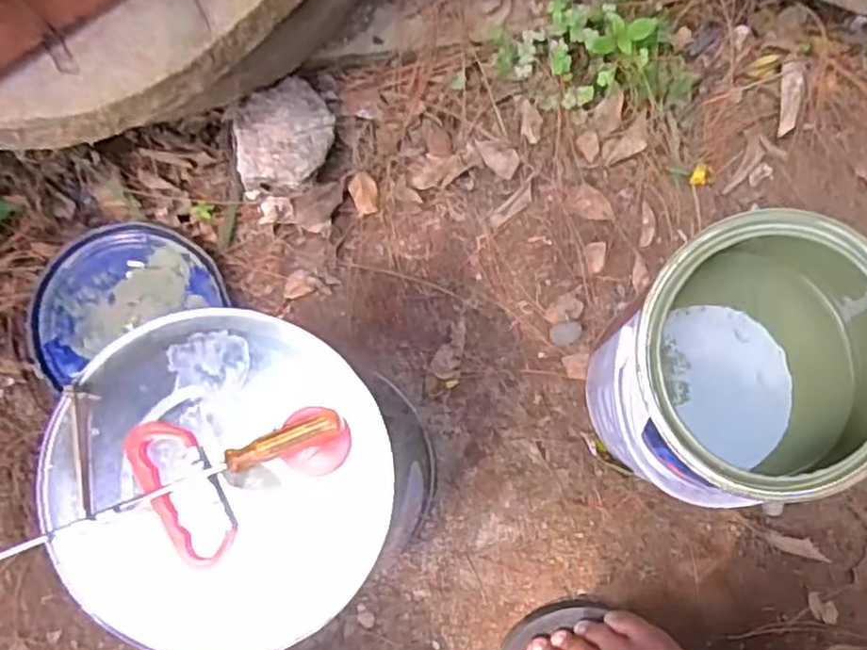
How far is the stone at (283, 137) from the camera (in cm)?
57.0
